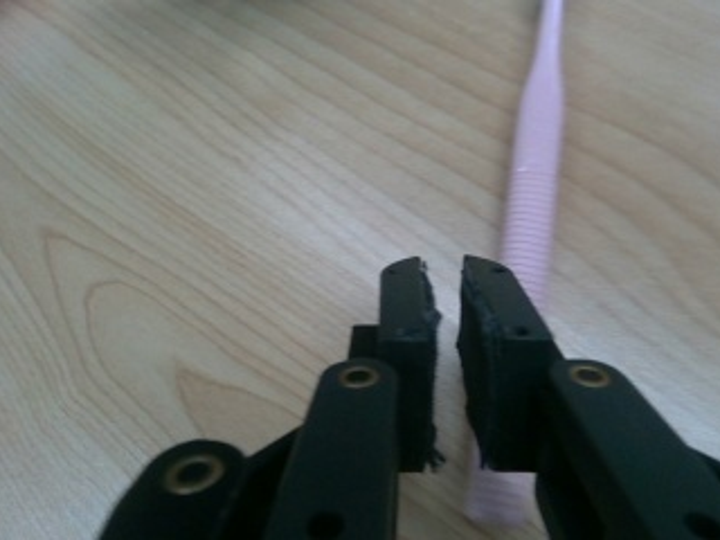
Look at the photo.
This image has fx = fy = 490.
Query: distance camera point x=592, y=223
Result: The depth is 12.9cm.
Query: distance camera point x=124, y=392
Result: The depth is 13.6cm.
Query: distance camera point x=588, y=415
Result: The depth is 5.9cm.
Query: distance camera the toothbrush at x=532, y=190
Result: The depth is 13.2cm.
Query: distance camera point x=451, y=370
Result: The depth is 11.0cm.
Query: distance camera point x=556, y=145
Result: The depth is 13.8cm.
